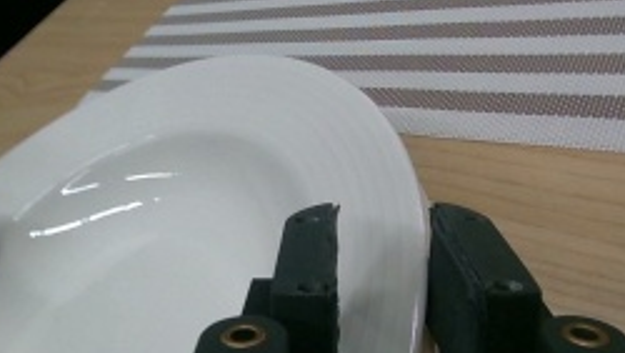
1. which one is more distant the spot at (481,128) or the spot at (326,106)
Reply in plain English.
Farther: the spot at (481,128)
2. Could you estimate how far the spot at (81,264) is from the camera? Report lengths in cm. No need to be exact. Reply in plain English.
Somewhere near 21cm.
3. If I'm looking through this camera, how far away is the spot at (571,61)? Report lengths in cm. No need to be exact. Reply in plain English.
About 21cm.
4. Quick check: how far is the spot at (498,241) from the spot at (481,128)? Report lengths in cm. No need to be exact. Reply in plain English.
That's roughly 12cm.
